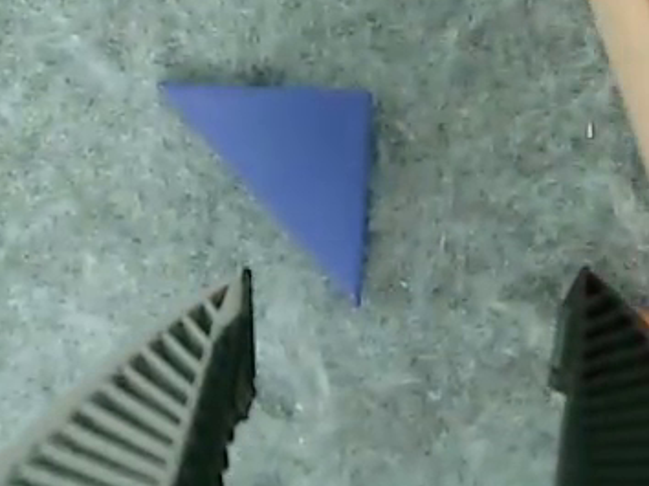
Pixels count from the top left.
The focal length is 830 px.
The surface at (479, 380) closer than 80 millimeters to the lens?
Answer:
No
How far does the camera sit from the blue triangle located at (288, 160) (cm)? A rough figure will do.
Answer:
18 centimeters from the camera.
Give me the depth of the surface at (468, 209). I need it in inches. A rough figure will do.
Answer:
Close to 8 inches.
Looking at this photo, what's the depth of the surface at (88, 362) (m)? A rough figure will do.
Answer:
Somewhere near 0.20 meters.
